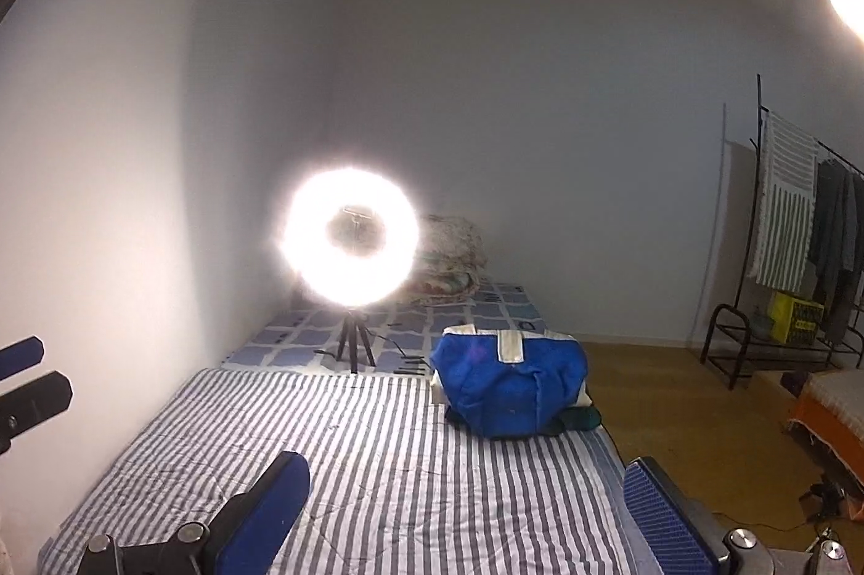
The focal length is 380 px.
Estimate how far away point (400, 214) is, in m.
0.814
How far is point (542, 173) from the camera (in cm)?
191.4
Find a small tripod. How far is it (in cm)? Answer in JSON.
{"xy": [353, 325], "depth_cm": 96.1}
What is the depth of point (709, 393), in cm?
178.0
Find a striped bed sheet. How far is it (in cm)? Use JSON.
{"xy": [452, 570], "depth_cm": 44.3}
